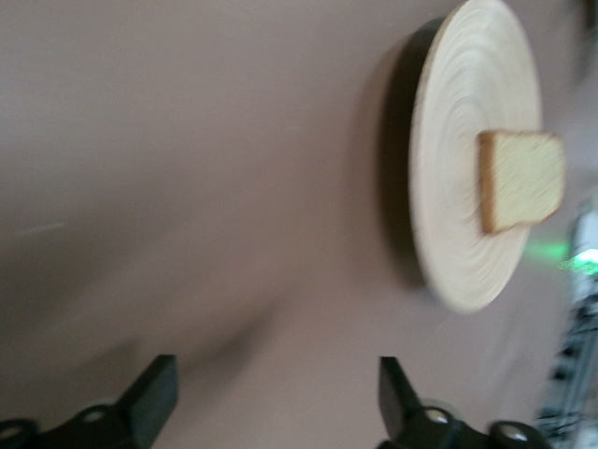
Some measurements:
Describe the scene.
A slice of bread sits on a round, pale plate with a pattern of rings, on a plain pinkish-brown surface. Two black gripper fingers reach in from the bottom edge. A bright green light glows at the right, near some blurry equipment.

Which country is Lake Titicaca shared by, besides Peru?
Bolivia

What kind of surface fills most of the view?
It is a smooth, plain, pinkish-brown surface.

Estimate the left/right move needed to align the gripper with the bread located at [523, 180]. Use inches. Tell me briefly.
Just about 10.7 in to the right.

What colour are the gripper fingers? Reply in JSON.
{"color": "black"}

